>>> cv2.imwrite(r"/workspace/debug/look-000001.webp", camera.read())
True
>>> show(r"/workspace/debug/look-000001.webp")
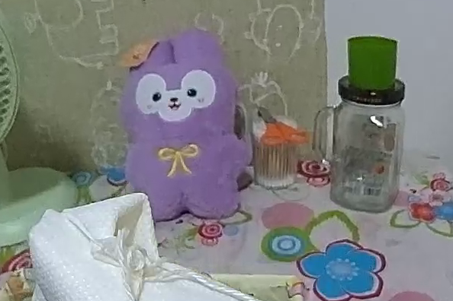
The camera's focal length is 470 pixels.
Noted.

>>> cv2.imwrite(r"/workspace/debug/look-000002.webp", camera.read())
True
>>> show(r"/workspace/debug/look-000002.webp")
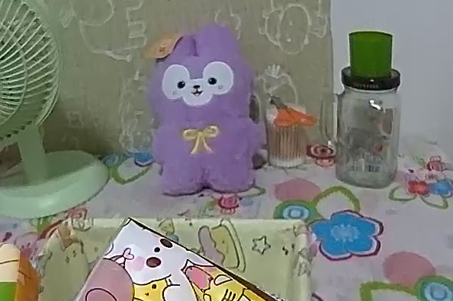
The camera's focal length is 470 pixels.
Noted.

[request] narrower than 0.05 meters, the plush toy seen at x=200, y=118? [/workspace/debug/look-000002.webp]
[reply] no
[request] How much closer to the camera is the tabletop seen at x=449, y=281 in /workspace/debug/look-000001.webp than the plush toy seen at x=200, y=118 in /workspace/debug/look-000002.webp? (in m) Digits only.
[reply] 0.177
